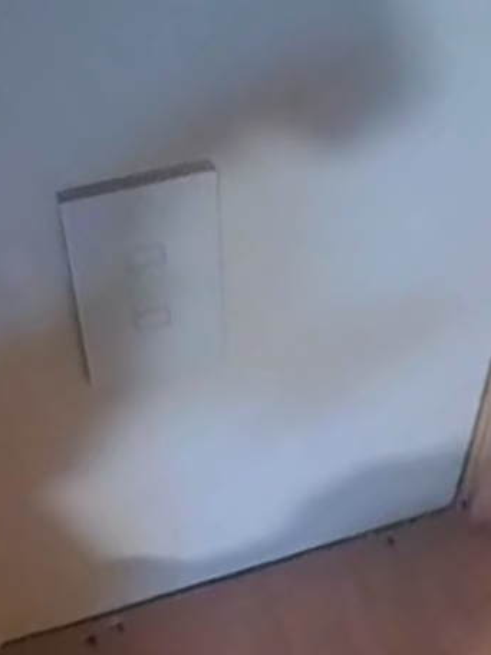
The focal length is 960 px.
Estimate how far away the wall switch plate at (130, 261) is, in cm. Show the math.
Edges: (135, 174), (169, 376)
Real size ≈ 10.0 cm
Apparent size = √((169 - 135)² + (376 - 174)²) = 205 px
Depth = focal length · real size / apparent size = 960 · 10.0 / 205 = 46.8 cm
